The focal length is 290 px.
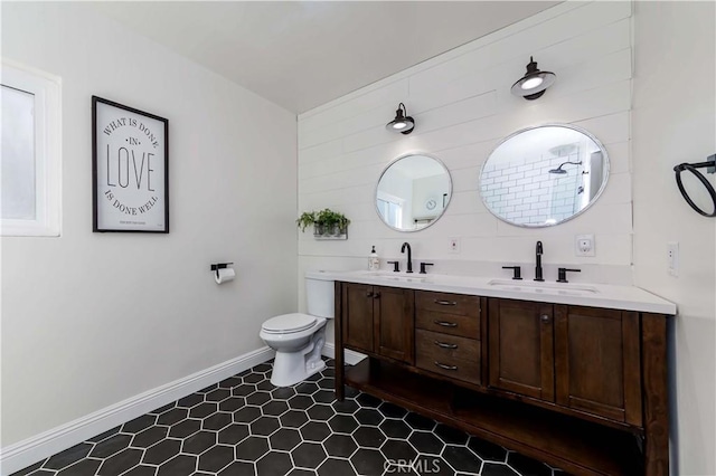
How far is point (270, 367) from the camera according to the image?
8.59ft

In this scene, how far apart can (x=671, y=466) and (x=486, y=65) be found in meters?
2.27

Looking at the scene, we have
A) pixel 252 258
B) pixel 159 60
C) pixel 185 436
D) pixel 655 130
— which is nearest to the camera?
pixel 655 130

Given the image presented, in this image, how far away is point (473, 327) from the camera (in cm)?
150

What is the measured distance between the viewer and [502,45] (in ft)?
6.26

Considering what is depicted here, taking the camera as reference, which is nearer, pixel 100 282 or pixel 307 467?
pixel 307 467

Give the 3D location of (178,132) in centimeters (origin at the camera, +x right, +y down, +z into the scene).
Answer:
(-132, -78, 214)

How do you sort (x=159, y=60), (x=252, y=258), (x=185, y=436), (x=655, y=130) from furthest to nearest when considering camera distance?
(x=252, y=258) > (x=159, y=60) > (x=185, y=436) > (x=655, y=130)

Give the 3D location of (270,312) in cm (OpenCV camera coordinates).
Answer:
(-84, 71, 277)

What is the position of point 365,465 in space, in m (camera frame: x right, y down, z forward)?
(0.04, 1.15, 1.46)

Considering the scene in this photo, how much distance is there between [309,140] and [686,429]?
306cm

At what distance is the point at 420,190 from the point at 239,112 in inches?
67.0

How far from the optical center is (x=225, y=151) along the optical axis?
7.95 ft

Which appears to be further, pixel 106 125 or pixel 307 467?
pixel 106 125

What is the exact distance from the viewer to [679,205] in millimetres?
1048

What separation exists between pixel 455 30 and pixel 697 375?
2.11m

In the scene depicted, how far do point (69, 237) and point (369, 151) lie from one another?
2.09m

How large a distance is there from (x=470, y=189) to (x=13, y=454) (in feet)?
9.60

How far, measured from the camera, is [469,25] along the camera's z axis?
1.87m

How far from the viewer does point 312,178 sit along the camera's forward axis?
2.96m

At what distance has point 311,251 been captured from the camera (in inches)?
116

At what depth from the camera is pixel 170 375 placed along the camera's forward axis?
2062 mm
